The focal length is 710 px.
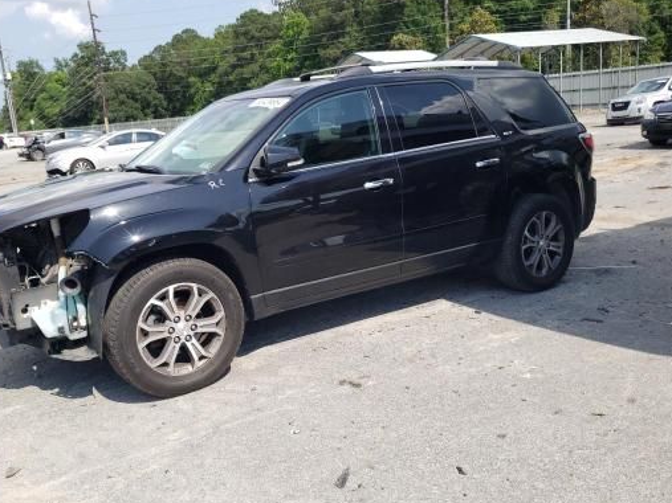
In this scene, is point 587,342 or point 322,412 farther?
point 587,342

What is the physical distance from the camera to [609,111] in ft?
82.5

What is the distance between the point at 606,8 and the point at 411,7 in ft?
75.3

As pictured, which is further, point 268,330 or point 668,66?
point 668,66

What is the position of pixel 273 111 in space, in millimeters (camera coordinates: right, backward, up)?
(-423, -4847, 948)

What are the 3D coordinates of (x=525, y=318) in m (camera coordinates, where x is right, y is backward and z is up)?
(1.42, -5.38, -0.50)

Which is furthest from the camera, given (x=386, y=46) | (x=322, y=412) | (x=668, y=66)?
(x=386, y=46)

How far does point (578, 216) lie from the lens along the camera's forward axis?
249 inches

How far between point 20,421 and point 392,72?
352cm

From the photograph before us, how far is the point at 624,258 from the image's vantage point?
6.94 metres

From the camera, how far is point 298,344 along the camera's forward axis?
16.8ft

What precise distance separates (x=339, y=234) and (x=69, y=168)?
2020 centimetres

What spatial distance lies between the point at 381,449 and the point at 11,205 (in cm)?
270

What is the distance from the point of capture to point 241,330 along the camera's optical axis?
178 inches

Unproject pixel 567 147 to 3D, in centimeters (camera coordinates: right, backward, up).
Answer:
(199, -618, 89)

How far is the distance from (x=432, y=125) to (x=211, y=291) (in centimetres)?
218

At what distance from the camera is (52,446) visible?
3.80 metres

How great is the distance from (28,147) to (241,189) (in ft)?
120

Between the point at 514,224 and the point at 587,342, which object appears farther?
the point at 514,224

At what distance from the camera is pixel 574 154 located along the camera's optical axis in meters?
6.23

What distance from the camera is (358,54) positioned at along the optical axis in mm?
35010

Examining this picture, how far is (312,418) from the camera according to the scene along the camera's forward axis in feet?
12.9

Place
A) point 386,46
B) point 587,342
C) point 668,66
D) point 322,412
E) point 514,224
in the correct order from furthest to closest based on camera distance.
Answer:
1. point 386,46
2. point 668,66
3. point 514,224
4. point 587,342
5. point 322,412
